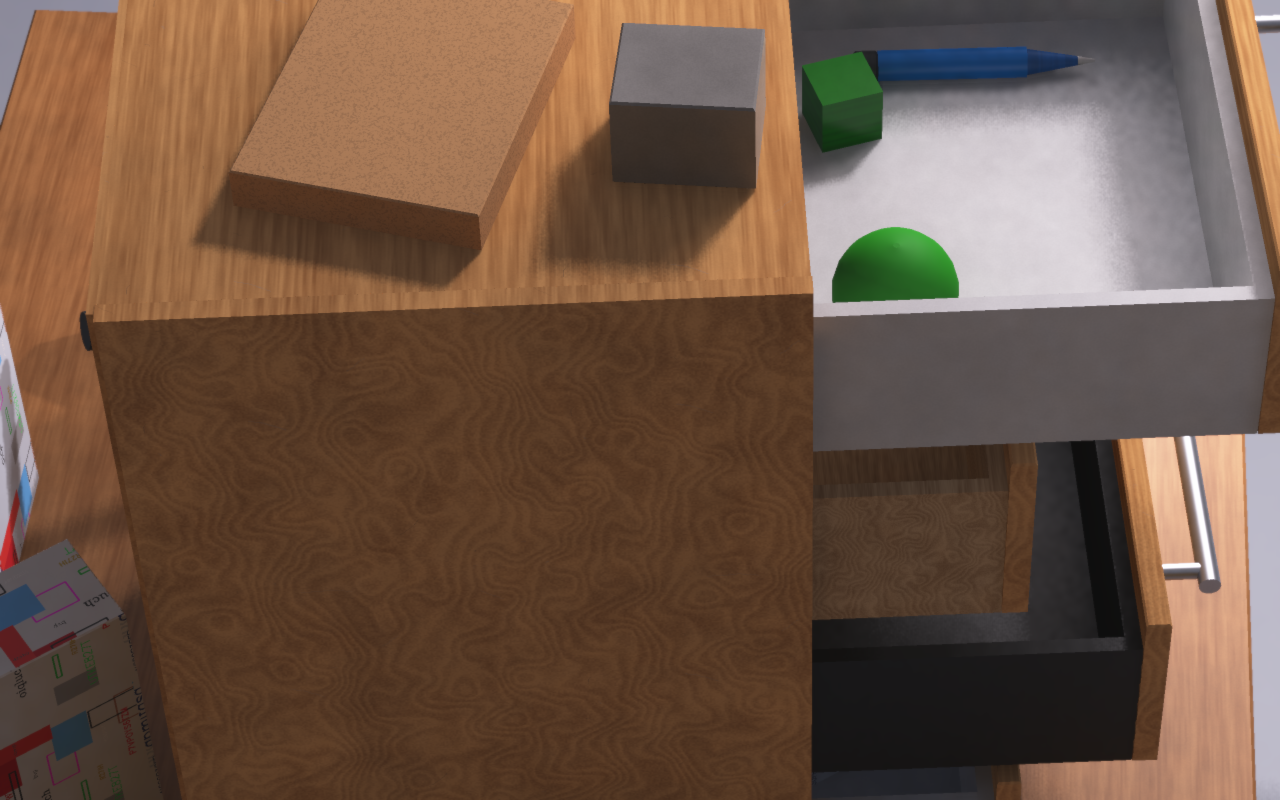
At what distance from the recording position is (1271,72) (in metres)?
3.472

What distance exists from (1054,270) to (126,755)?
0.550 metres

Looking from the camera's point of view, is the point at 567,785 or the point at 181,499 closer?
the point at 181,499

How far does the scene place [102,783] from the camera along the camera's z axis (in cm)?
190.9

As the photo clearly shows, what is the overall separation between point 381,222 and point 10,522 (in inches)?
22.13

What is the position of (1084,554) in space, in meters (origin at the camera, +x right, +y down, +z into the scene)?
(0.226, 0.078, 1.892)

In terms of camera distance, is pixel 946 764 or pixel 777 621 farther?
pixel 946 764

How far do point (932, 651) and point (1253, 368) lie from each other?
23.1cm

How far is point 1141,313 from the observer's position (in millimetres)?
1580

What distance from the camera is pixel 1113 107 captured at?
1.780 m

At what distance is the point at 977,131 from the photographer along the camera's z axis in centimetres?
177.1

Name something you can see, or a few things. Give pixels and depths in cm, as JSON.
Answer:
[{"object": "block", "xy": [688, 105], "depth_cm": 155.5}, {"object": "marker", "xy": [965, 63], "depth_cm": 178.6}]

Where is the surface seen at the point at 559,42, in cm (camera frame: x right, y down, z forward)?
(-3.5, -15.6, 162.8)

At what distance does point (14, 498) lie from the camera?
2.066 m

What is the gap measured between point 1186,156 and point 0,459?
68.1cm

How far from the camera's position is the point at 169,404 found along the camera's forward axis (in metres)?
1.580

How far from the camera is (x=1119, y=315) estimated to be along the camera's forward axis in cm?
158.1

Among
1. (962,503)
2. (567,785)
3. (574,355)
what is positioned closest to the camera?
(574,355)
